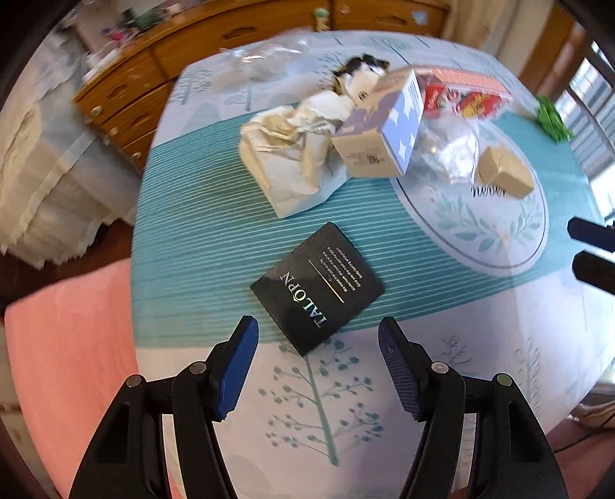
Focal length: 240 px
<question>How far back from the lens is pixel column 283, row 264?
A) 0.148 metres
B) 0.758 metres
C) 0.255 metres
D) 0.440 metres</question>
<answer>A) 0.148 metres</answer>
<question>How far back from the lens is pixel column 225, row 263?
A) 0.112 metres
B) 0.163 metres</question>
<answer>B) 0.163 metres</answer>
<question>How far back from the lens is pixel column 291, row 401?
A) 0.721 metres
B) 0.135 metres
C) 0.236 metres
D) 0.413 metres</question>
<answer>B) 0.135 metres</answer>
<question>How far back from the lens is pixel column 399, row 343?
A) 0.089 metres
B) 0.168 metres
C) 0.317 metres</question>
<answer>A) 0.089 metres</answer>
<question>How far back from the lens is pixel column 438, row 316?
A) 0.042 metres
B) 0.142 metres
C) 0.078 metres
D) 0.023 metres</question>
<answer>B) 0.142 metres</answer>
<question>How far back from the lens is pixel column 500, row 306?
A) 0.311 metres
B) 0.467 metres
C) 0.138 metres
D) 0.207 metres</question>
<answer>C) 0.138 metres</answer>
